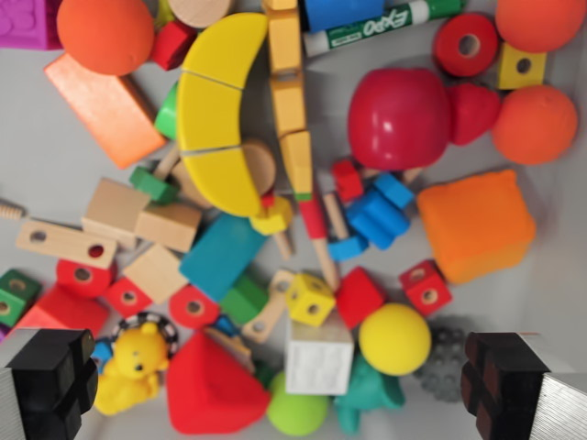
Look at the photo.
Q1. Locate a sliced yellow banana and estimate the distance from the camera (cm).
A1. (218, 110), 31.2 cm

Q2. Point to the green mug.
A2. There isn't a green mug in this view.

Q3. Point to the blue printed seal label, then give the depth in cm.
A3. I can't answer that: there isn't a blue printed seal label in the photo.

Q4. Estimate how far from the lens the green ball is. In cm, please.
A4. That's 42.6 cm.

